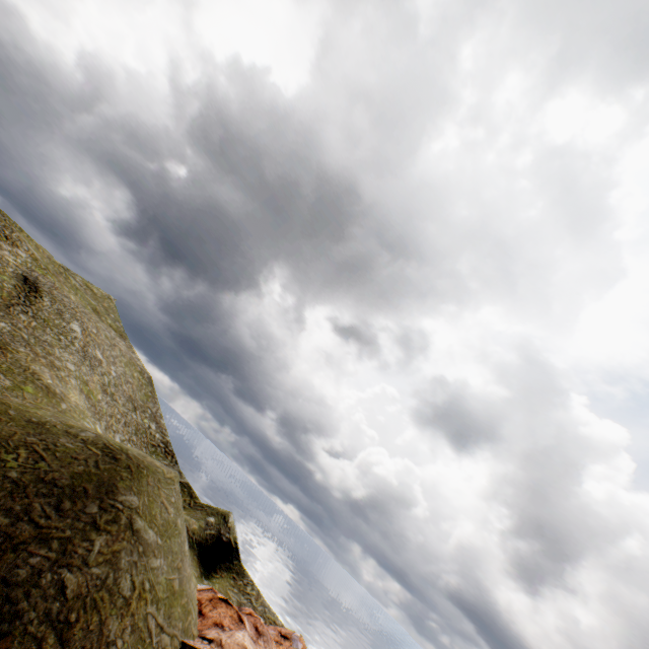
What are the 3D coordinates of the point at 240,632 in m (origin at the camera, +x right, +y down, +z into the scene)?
(-5.71, 21.01, 22.16)

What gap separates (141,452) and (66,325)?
81.9 feet

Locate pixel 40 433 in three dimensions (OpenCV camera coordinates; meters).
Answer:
(-17.64, 6.76, 20.12)

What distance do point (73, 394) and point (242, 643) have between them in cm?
2595

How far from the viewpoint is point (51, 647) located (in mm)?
12836

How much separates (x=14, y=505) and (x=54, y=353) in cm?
2410

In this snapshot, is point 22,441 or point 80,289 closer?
point 22,441

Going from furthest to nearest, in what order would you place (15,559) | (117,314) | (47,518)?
(117,314), (47,518), (15,559)

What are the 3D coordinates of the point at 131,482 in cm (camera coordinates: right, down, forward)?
(-1189, 970, 1997)

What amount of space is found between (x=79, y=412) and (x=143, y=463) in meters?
12.4

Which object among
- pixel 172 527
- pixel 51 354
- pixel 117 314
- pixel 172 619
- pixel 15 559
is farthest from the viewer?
pixel 117 314

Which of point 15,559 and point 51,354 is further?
point 51,354

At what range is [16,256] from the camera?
141ft

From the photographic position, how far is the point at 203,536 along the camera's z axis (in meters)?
36.2

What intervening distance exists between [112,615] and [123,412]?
3337 centimetres

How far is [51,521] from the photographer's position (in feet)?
51.4

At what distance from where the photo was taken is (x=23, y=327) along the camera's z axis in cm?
3231

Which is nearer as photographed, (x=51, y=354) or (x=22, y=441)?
(x=22, y=441)

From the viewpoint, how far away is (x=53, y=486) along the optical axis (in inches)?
669

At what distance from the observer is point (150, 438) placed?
46.8 metres

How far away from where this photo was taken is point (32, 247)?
49.8m

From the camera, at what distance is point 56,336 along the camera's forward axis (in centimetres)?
3691

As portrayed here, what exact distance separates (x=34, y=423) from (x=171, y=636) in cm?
1524
